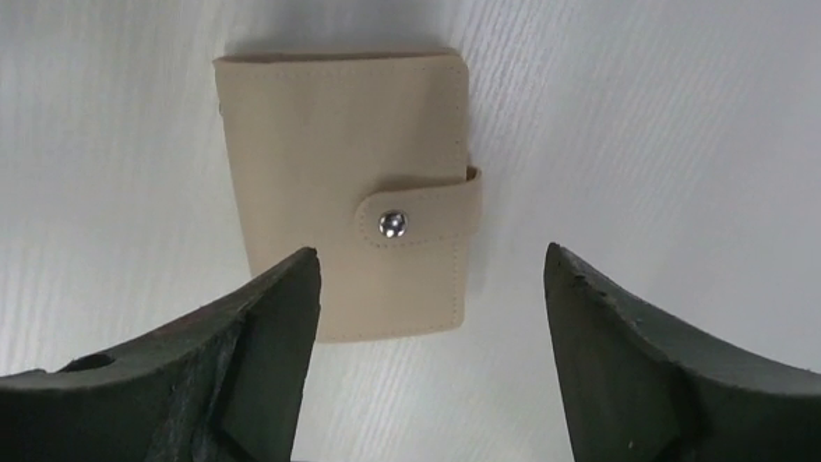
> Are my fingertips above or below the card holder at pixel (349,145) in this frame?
Below.
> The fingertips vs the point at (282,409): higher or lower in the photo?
Higher.
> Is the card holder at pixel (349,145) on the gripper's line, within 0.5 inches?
No.
